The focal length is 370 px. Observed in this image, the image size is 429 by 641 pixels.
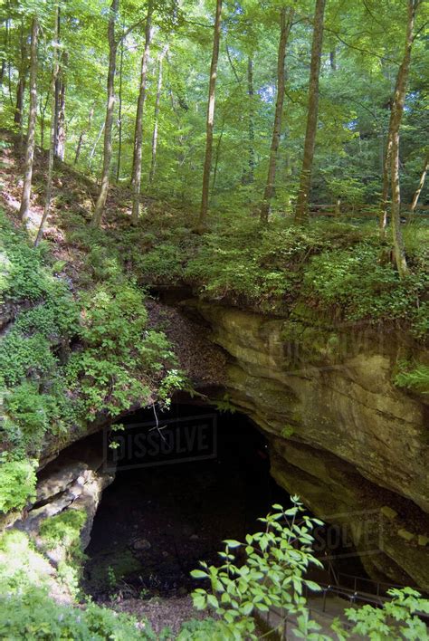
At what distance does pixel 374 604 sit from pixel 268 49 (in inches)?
898

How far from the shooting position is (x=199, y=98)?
883 inches

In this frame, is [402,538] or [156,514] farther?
[156,514]

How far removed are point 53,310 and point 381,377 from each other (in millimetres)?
6990

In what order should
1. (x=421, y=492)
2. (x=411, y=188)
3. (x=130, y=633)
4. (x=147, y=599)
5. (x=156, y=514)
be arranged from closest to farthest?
(x=130, y=633) < (x=421, y=492) < (x=147, y=599) < (x=156, y=514) < (x=411, y=188)

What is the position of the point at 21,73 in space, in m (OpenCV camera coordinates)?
(-6.93, -8.85, 13.37)

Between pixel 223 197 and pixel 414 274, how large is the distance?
406 inches

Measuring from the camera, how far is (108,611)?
521cm

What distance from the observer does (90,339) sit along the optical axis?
8.55 meters

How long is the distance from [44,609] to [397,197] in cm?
834

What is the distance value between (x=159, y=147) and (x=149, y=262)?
1085 cm

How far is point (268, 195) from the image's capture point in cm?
1118

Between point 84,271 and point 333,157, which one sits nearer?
point 84,271

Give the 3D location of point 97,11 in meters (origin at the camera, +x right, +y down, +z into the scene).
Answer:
(-3.71, -9.78, 11.78)

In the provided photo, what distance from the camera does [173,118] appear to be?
63.9ft

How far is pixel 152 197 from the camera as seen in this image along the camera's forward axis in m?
15.1

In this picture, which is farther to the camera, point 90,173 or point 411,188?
point 90,173

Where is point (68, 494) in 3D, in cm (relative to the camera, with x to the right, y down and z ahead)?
(-310, 369, 789)

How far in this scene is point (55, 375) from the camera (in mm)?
7668

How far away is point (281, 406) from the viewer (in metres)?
9.60

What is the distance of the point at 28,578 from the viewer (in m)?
5.35

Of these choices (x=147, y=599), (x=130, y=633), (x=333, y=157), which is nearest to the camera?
(x=130, y=633)

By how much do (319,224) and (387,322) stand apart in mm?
3930
